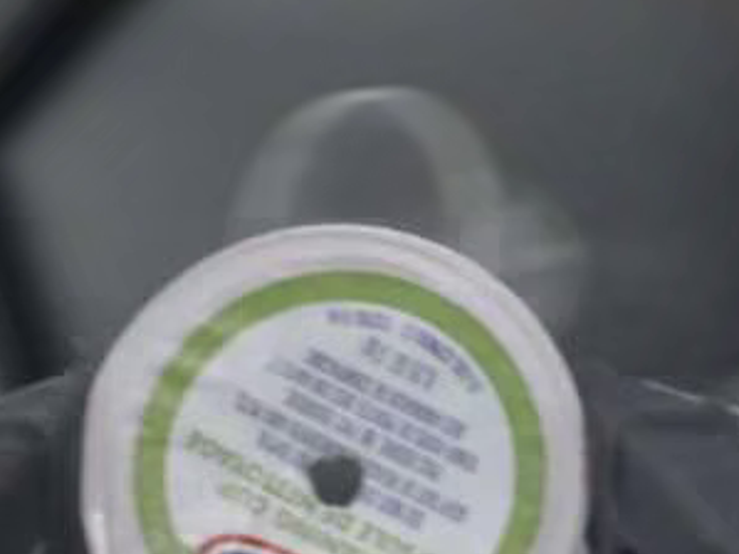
**Roughly how far is the surface at (184, 75) from the surface at (586, 228) in the actual scene?
[A] 227 millimeters
[B] 109 millimeters**
[A]

**I need the actual distance from the surface at (290, 134) to the surface at (33, 149), not the on-screen one.
[A] 177 millimeters
[B] 79 millimeters
[C] 119 millimeters**
[A]

**Pick the nearer of the surface at (184, 75) and the surface at (735, 159).
[A] the surface at (184, 75)
[B] the surface at (735, 159)**
[B]

**Out of the surface at (641, 144) and the surface at (290, 134), which is closer in?
[A] the surface at (290, 134)
[B] the surface at (641, 144)**
[B]

